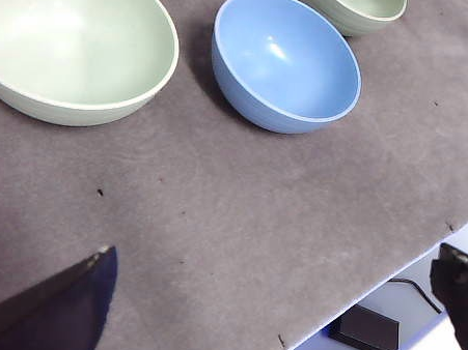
Prompt: How far is the blue bowl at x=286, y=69 displaced sideways from the gripper fingers?
Response: Right by 9 mm.

Prompt: How far in front of the end effector tip, along its axis, is the blue bowl?
A. 550 mm
B. 347 mm
Response: B. 347 mm

